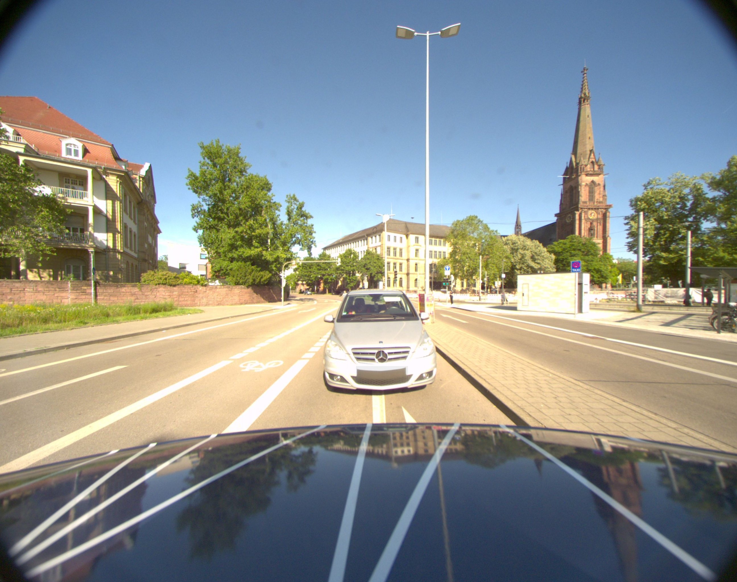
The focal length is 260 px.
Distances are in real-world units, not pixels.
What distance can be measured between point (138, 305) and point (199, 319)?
20.6 ft

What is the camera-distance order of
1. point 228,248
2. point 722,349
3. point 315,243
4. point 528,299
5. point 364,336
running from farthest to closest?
1. point 315,243
2. point 228,248
3. point 528,299
4. point 722,349
5. point 364,336

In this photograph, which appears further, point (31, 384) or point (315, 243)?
point (315, 243)

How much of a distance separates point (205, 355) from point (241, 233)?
27.3 m

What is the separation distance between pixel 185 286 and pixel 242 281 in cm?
614

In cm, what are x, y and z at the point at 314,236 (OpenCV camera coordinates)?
(-745, -769, 3441)

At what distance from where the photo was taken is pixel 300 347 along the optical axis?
7.92 metres

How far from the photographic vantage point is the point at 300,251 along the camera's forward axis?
3644 cm

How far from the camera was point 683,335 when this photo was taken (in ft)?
32.0

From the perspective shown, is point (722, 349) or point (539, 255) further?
point (539, 255)

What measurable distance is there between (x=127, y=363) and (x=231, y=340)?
3074 millimetres

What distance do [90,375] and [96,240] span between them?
33.0 meters

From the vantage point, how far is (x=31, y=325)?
424 inches

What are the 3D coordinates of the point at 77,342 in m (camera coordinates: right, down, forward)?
(-10.11, 1.67, 8.95)

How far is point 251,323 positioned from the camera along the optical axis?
14755 mm

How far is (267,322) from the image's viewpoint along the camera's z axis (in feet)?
49.8

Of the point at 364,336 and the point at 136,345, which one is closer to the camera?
the point at 364,336

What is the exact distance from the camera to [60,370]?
606 centimetres

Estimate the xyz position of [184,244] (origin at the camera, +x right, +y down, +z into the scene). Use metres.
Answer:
(-54.09, -14.50, 75.49)

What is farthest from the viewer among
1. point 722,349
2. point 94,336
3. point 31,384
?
point 94,336

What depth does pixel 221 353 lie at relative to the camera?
7518 mm

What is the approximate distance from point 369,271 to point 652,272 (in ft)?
180

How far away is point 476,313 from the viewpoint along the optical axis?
19.1 m
